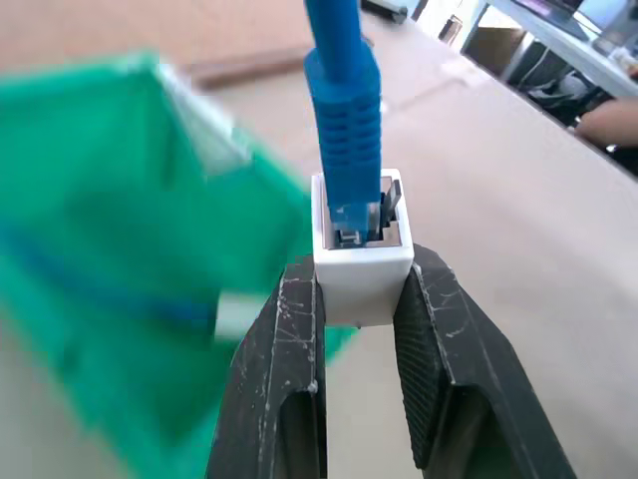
[INFO] the surface at (605, 79) distance from lens: 42in
[INFO] the white coupler located at (362, 270) distance from lens: 3in
[INFO] the surface at (422, 320) distance from lens: 3in
[INFO] the surface at (303, 289) distance from lens: 3in
